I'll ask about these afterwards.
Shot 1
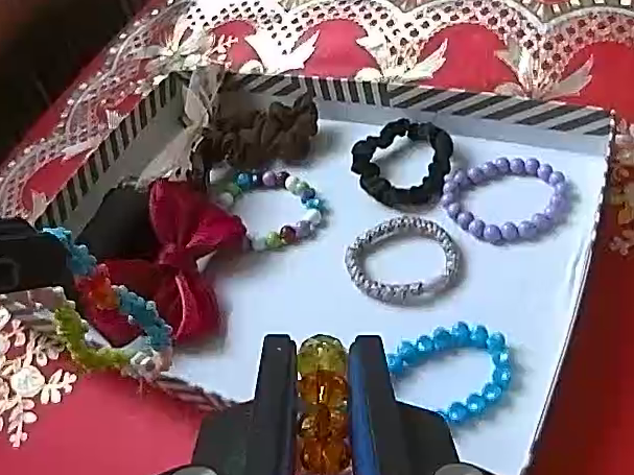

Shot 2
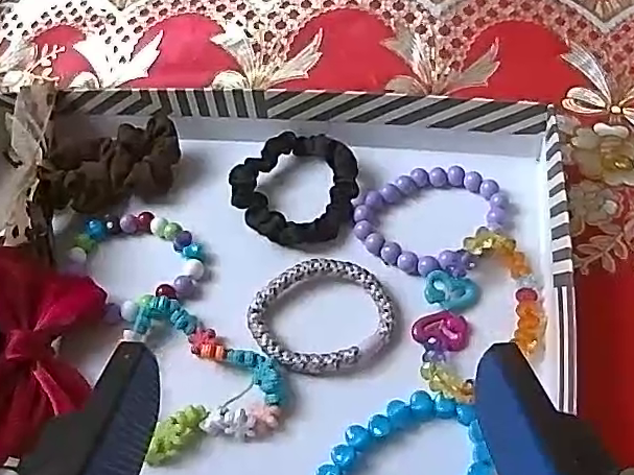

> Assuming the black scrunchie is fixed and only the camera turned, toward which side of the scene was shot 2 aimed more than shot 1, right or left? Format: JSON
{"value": "right"}
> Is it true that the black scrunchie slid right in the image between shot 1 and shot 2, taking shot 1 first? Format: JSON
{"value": "no"}
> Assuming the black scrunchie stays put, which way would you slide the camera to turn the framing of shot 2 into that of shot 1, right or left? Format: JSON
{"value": "left"}
